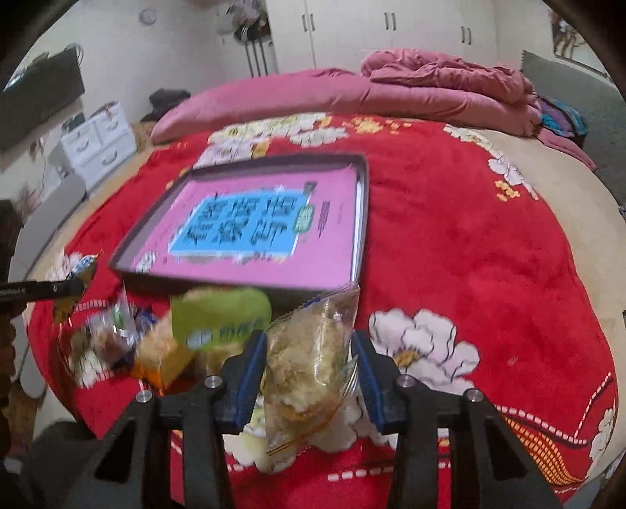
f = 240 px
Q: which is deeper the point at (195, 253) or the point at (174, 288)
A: the point at (195, 253)
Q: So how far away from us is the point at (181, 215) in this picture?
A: 31.2cm
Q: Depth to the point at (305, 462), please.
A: 11.5cm
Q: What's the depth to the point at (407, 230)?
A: 22.9cm
